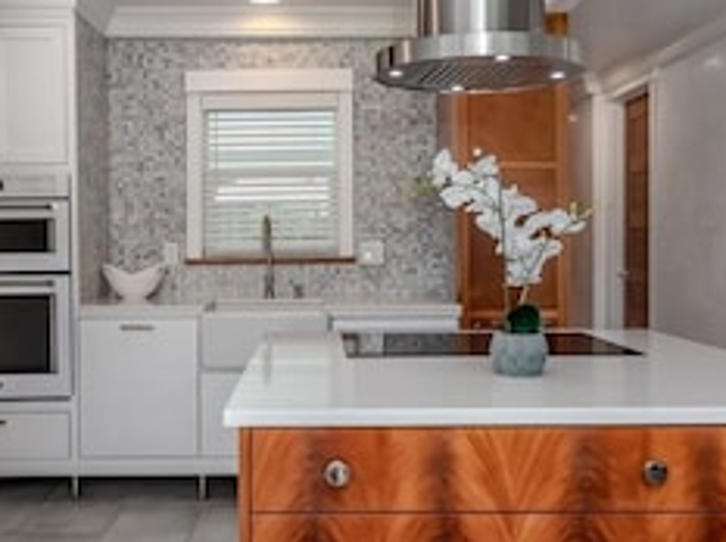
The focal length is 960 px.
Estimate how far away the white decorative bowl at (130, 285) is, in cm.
478.5
